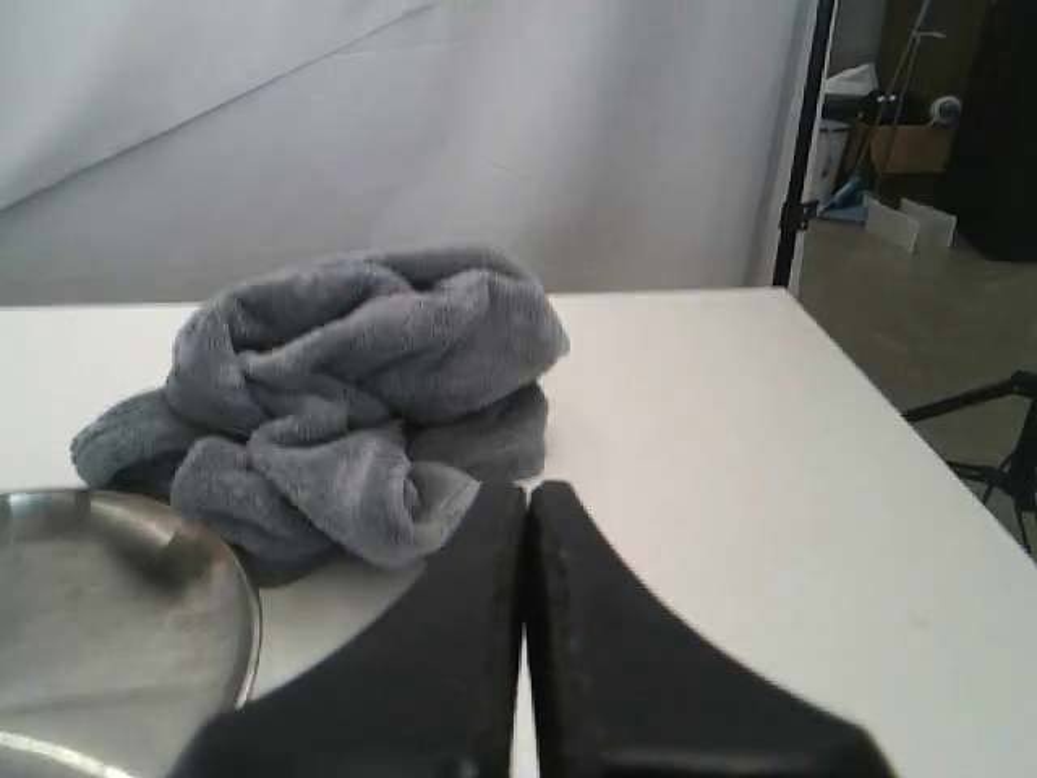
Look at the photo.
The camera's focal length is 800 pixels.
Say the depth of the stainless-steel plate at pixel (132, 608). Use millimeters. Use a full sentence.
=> From where the picture was taken, the stainless-steel plate at pixel (132, 608) is about 371 mm away.
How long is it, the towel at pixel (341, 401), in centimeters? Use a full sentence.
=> The length of the towel at pixel (341, 401) is about 25.2 cm.
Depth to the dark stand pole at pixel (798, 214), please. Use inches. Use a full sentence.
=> Relative to the camera, the dark stand pole at pixel (798, 214) sits at a depth of 43.6 in.
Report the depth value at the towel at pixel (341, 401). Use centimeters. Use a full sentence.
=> The towel at pixel (341, 401) appears at a camera distance of 41.4 cm.
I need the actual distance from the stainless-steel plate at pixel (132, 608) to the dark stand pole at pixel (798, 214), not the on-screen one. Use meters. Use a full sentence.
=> The actual distance between the stainless-steel plate at pixel (132, 608) and the dark stand pole at pixel (798, 214) is close to 0.979 m.
